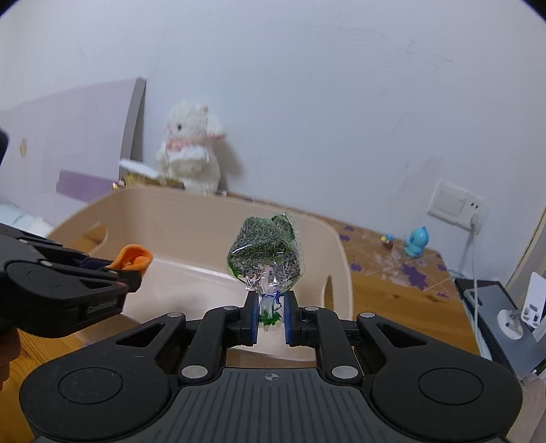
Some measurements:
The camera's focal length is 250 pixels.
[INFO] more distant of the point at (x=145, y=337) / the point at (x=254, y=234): the point at (x=254, y=234)
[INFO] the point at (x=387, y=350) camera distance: 6 centimetres
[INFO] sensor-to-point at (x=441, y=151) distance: 45 centimetres
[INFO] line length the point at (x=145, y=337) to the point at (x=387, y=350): 8 centimetres
